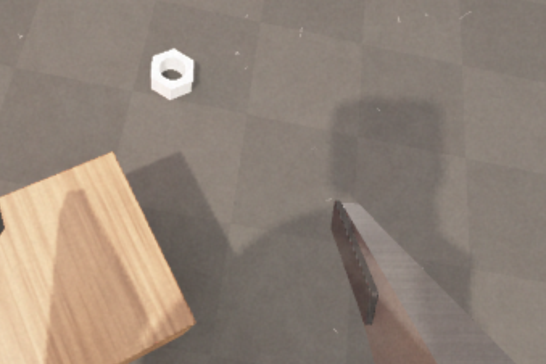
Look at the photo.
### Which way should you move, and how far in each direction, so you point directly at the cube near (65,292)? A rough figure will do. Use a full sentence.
Aligning the claw with the cube near (65,292) in the gripper frame takes 1 inch left and 1 inch down.

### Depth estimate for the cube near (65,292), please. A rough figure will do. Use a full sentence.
The cube near (65,292) has a depth from the camera of 5 inches.

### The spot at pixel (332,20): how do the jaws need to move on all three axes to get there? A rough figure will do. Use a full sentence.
Measured from the fingertips in the gripper frame, the spot at pixel (332,20) lies 2 inches right, 0 inches up and 6 inches forward.

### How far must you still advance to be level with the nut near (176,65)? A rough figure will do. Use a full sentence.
Along the tool axis, the nut near (176,65) sits beyond the tool tip by 5 inches.

